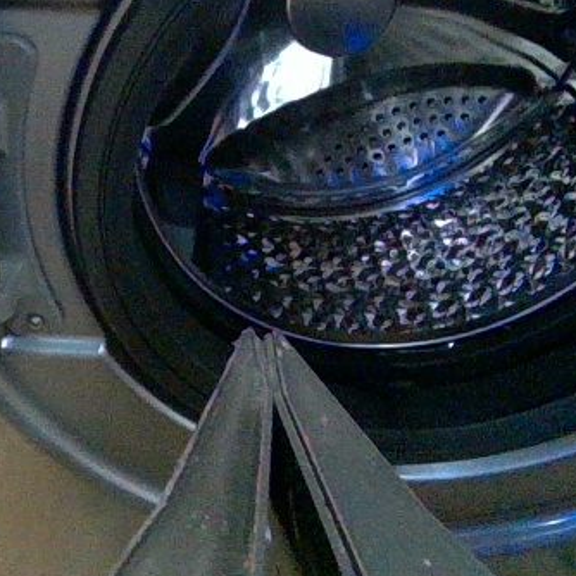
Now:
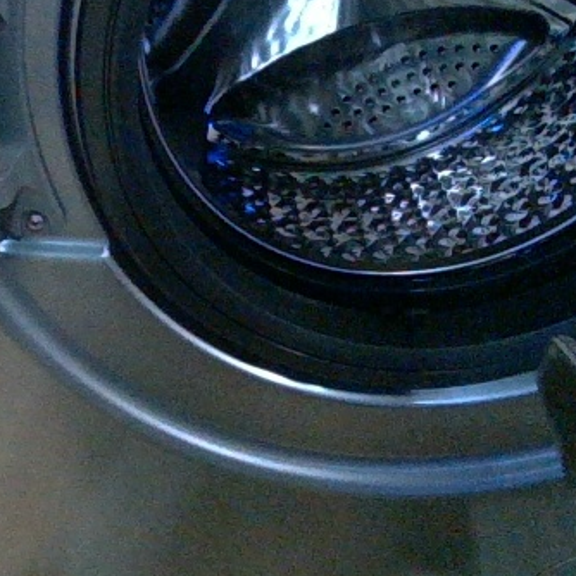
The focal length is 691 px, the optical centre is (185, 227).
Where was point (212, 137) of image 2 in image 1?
[208, 182]
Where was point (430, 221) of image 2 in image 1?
[418, 272]
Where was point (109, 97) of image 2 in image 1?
[104, 214]
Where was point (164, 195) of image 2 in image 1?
[157, 292]
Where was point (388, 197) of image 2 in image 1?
[378, 245]
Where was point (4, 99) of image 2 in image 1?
[4, 219]
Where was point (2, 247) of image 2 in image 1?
[4, 344]
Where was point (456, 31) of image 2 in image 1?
[445, 85]
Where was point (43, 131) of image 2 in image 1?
[42, 246]
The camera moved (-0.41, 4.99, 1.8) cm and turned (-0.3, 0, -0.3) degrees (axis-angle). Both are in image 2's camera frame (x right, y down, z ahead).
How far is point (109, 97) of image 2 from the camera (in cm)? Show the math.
Same point in image 1: (104, 214)
Lens distortion: small
With the camera's turn undone = (104, 214) rotated by (0.3, 0, 0.3) degrees = (104, 210)
Parallax in y = 210 - 97 = 113 px
Pixels from centre = 210 - 227 = -17 px
Depth = (focal length * move down - pixels from centre * move ahead) / parallax = (691 * 4.99 - (-17) * 1.8) / 113 = (3448.09 - (-30.6)) / 113 = 3478.69 / 113 = 30.8 cm
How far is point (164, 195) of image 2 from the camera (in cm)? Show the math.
Same point in image 1: (157, 292)
Lens distortion: small
With the camera's turn undone = (157, 292) rotated by (0.3, 0, 0.3) degrees = (157, 288)
Parallax in y = 288 - 195 = 93 px
Pixels from centre = 288 - 227 = 61 px
Depth = (focal length * move down - pixels from centre * move ahead) / parallax = (691 * 4.99 - 61 * 1.8) / 93 = (3448.09 - 109.8) / 93 = 3338.29 / 93 = 35.9 cm
